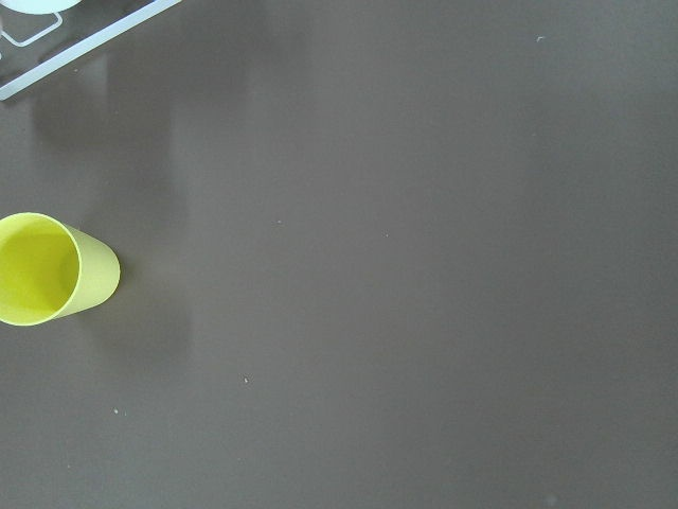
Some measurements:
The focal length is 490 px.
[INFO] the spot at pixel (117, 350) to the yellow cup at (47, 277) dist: 7.8 cm
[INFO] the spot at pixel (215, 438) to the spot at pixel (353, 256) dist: 18.1 cm
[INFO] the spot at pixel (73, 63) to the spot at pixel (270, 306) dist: 26.5 cm
